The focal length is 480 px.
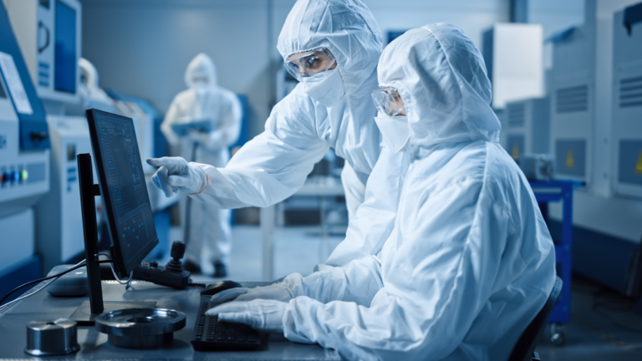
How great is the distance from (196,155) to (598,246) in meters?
2.86

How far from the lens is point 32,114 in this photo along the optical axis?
6.12 feet

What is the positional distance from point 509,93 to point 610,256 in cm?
185

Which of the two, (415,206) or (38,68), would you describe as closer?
(415,206)

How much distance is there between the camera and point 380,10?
5.43 metres

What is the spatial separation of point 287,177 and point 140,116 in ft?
7.97

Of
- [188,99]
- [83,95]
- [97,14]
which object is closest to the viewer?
[83,95]

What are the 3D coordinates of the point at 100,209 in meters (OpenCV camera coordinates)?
(-1.12, 0.15, 2.44)

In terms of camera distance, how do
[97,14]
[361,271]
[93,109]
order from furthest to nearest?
[97,14]
[361,271]
[93,109]

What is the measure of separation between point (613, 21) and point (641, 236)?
1.19m

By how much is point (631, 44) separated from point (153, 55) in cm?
454

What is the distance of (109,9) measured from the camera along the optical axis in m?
5.25

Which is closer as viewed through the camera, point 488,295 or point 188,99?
point 488,295

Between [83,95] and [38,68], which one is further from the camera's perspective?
[83,95]

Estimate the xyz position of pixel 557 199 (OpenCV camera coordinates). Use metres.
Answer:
(1.12, 0.09, 2.27)

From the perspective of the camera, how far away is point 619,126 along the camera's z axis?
2.61m

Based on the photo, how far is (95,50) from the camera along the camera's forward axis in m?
5.29

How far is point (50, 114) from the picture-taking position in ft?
7.46

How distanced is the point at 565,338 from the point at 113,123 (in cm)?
219

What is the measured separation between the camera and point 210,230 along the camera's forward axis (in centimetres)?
355

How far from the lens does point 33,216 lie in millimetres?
2057

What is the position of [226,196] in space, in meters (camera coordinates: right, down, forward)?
(-0.27, 0.05, 1.37)

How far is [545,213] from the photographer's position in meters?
2.34
